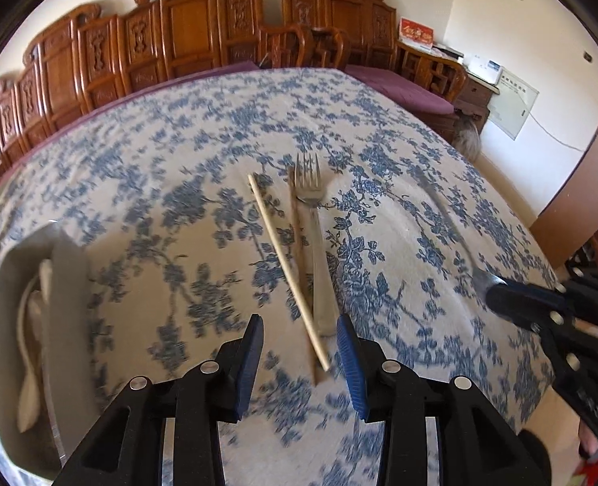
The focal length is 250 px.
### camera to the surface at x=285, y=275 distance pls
about 18.2 centimetres

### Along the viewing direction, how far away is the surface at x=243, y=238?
about 20.0 centimetres

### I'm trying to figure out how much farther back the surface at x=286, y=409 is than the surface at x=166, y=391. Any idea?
about 6.2 centimetres

